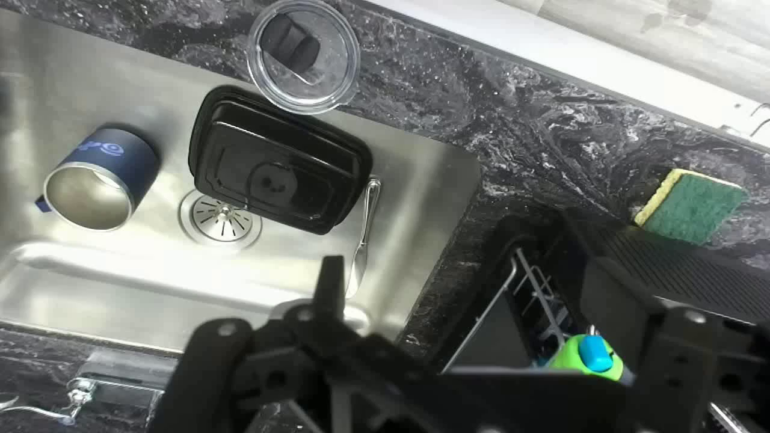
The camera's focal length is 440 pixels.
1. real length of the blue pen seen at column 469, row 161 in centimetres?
I'd need a view that shows the blue pen, and this one doesn't.
2. Point to any lid.
column 304, row 57
3. Does the photo show a sponge?
yes
4. What would the thermos seen at column 111, row 168 measure tip to tip in centimetres?
My estimate is 13.0 cm.
5. Where in the image can you see a black container?
column 277, row 165
